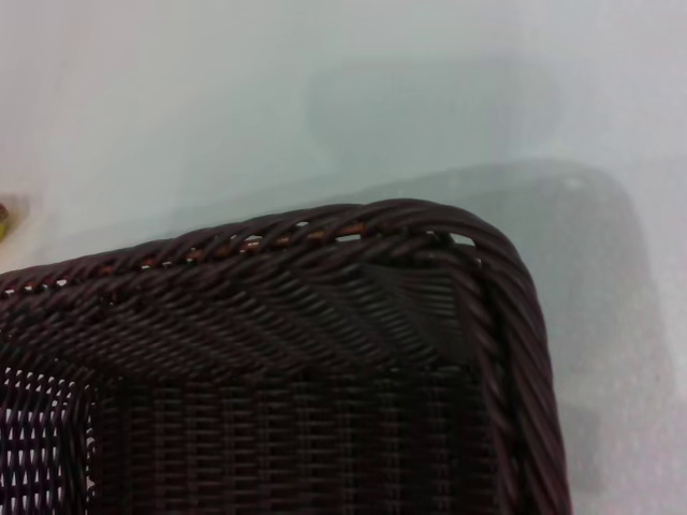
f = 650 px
46 cm — is the spot at 425,477 closer than that to the camera? Answer yes or no. Answer: Yes.
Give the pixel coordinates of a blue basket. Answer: I can't see the blue basket here.
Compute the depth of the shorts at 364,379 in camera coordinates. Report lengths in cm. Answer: I can't see the shorts here.
What depth would a depth sensor at the camera report for the black basket at 323,355 (cm)? Answer: 27.7 cm.
For this photo, is the spot at 68,435 or the spot at 412,428 closer to the camera? Answer: The spot at 412,428.
